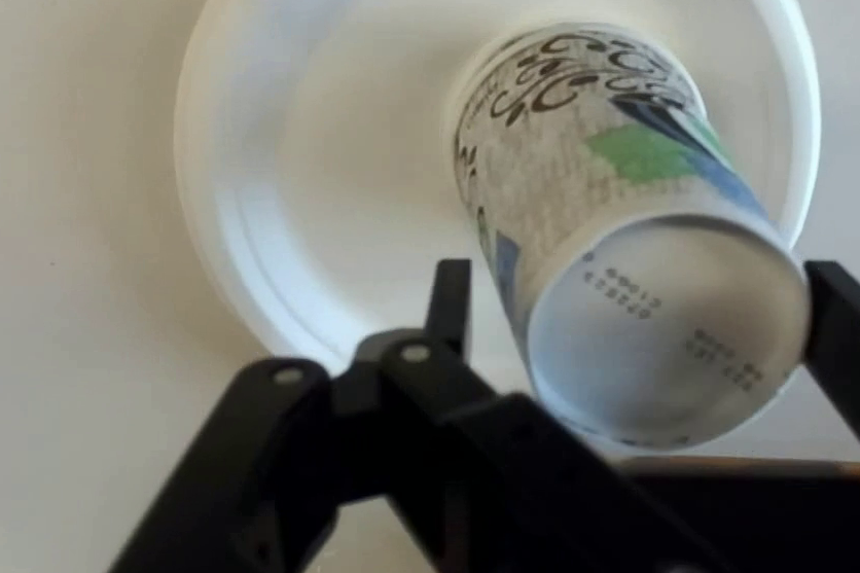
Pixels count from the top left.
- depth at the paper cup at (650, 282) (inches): 6
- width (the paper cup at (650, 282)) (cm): 6
